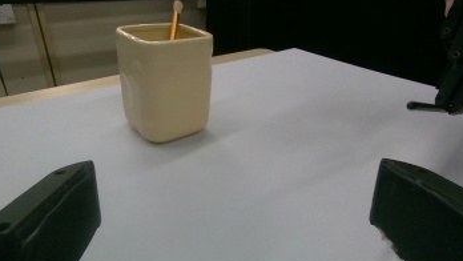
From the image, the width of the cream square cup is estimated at 9.6cm.
